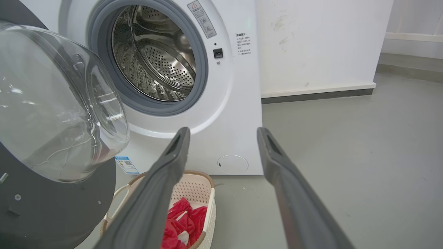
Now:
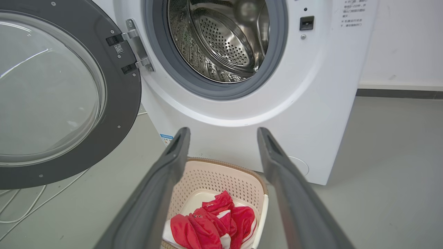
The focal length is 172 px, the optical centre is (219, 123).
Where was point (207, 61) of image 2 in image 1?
[156, 83]
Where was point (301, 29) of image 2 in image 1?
[215, 57]
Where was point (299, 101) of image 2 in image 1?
[226, 109]
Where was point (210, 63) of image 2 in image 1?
[159, 85]
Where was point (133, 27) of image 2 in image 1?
[80, 59]
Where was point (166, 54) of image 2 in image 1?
[113, 81]
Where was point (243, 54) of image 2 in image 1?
[188, 76]
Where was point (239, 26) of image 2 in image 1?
[180, 53]
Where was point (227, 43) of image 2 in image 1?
[172, 67]
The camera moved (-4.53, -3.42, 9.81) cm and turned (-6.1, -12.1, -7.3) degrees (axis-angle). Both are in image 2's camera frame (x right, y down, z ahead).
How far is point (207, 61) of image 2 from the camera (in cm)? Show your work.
Same point in image 1: (156, 83)
Lens distortion: small
Without the rotation = (156, 83) rotated by (6.1, 12.1, 7.3) degrees = (200, 60)
Disparity in x = 200 - 207 = -7 px, too small to triangulate
Depth by eye: about 77.4 cm
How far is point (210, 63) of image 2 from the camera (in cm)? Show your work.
Same point in image 1: (159, 85)
Lens distortion: small
Without the rotation = (159, 85) rotated by (6.1, 12.1, 7.3) degrees = (202, 62)
Disparity in x = 202 - 210 = -8 px, too small to triangulate
Depth by eye: about 77.5 cm
